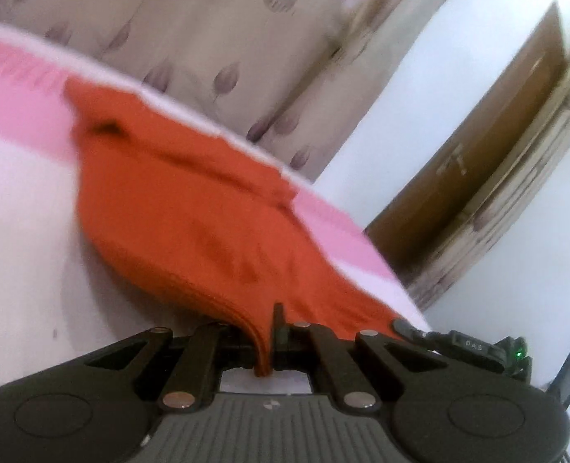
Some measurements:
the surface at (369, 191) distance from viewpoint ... 105.3 centimeters
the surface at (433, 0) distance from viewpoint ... 60.1 centimeters
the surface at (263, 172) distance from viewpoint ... 50.7 centimeters
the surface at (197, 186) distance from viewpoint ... 34.0 centimeters
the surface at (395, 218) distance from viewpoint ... 120.0 centimeters
